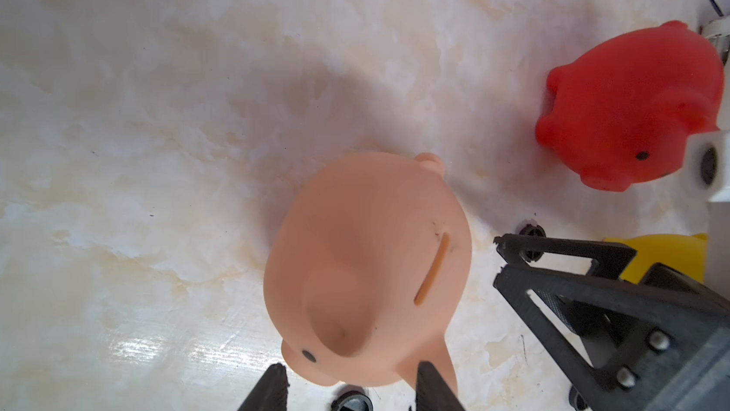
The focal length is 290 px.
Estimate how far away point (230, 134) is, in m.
0.181
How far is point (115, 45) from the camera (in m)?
0.155
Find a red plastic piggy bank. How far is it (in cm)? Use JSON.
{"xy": [637, 94], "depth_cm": 20.8}
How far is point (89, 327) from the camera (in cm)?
16.3
